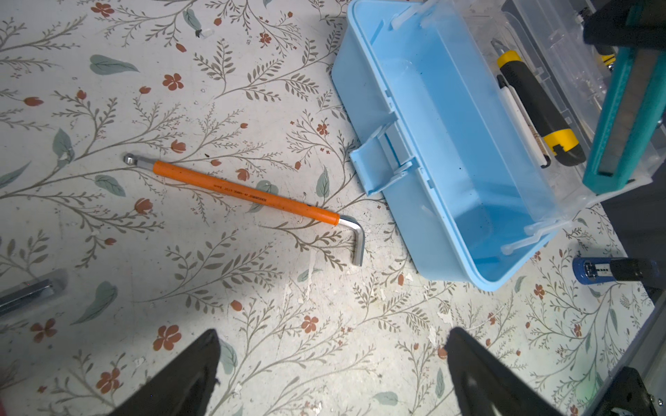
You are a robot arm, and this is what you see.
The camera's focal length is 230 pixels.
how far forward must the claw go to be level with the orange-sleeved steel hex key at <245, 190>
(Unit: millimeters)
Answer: Estimated 126 millimeters.
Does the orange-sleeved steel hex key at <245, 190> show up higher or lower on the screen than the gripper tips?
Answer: In the photo, the orange-sleeved steel hex key at <245, 190> appears higher than the gripper tips.
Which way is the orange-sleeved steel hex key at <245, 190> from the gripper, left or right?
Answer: My answer: left.
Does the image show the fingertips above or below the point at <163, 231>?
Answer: In the image, the fingertips are below the point at <163, 231>.
